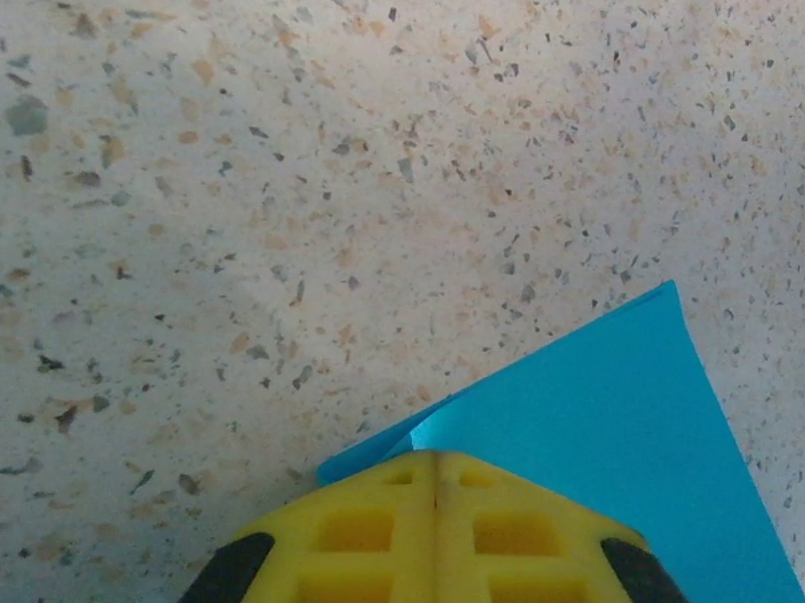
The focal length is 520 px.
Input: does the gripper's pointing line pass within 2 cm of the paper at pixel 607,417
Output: no
